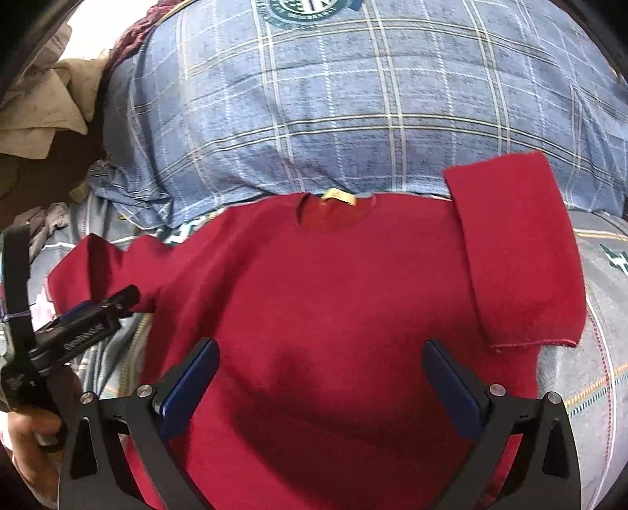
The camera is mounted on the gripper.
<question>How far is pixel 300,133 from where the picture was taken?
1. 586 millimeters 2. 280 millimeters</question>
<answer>2.</answer>
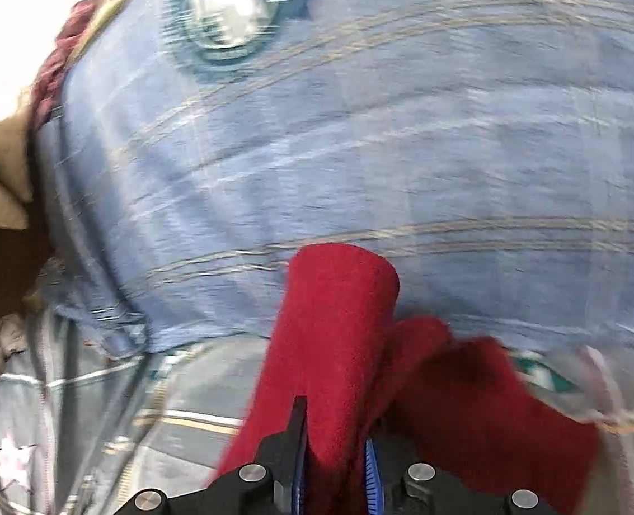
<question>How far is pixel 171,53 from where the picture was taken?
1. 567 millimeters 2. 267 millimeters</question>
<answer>2.</answer>
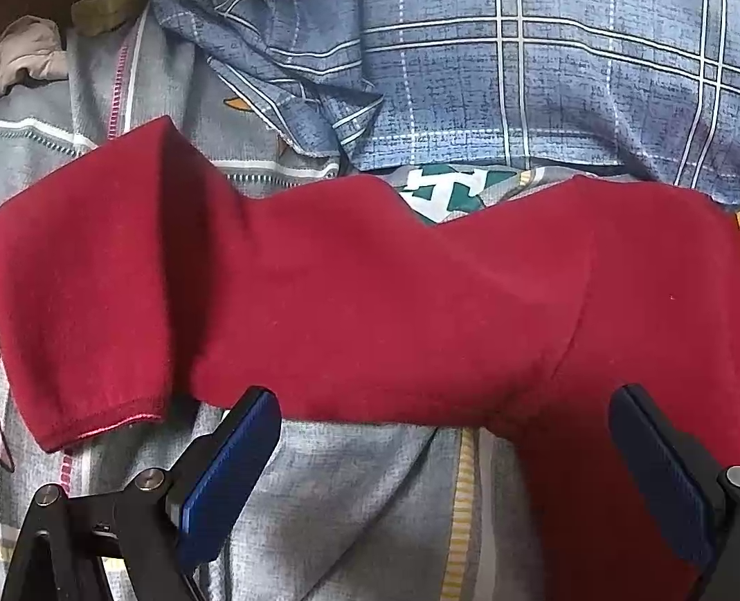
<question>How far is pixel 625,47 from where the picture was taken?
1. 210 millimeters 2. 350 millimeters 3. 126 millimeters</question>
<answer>1.</answer>
